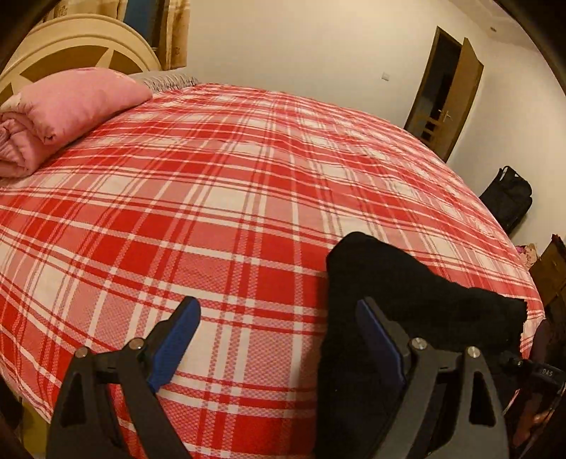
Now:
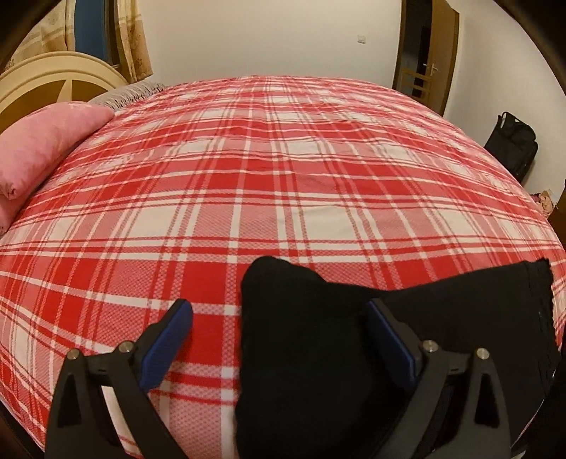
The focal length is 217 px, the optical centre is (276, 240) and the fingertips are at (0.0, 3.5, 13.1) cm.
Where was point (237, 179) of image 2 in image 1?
[290, 184]
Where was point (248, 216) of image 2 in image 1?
[303, 212]
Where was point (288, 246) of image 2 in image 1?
[331, 237]
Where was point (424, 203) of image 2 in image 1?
[420, 229]
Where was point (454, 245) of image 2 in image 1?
[438, 261]
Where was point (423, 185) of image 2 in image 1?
[421, 217]
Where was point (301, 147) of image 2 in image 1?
[332, 171]
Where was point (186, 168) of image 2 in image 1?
[246, 165]
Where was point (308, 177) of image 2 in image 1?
[340, 194]
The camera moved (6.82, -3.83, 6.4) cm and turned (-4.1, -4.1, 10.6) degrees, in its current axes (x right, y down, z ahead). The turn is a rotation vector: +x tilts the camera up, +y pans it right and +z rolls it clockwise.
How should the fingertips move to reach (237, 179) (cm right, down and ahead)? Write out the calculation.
Match in image 1: (290, 184)
Lens distortion: small
With the camera's turn undone = (290, 184) rotated by (4.1, 4.1, -10.6) degrees = (294, 164)
Disparity in x = 294 - 237 = 57 px
Pixels from centre = 294 - 276 = 18 px
Depth = (focal length * move right - pixels from centre * move ahead) / disparity = (217 * 6.82 - 18 * 6.4) / 57 = (1479.94 - 115.2) / 57 = 1364.74 / 57 = 23.9 cm
Right of the camera: about -4.5 cm
Down from the camera: about -7.1 cm
From the fingertips = (right, down, depth) - fingertips = (-4.5, -7.1, 23.9) - (0.0, 3.5, 13.1) = (-4.5, -10.6, 10.8) cm
Between the fingers? no
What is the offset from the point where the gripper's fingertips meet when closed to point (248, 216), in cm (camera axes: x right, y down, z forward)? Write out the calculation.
Match in image 1: (303, 212)
Lens distortion: small
With the camera's turn undone = (303, 212) rotated by (4.1, 4.1, -10.6) degrees = (312, 190)
Disparity in x = 312 - 248 = 64 px
Pixels from centre = 312 - 276 = 36 px
Depth = (focal length * move right - pixels from centre * move ahead) / disparity = (217 * 6.82 - 36 * 6.4) / 64 = (1479.94 - 230.4) / 64 = 1249.54 / 64 = 19.5 cm
Right of the camera = (x - centre x) * depth / focal length = (248 - 276) * 19.5 / 217 = -2.5 cm
Down from the camera = (y - centre y) * depth / focal length = (216 - 240) * 19.5 / 217 = -2.2 cm
From the fingertips = (right, down, depth) - fingertips = (-2.5, -2.2, 19.5) - (0.0, 3.5, 13.1) = (-2.5, -5.7, 6.4) cm
Between the fingers? no
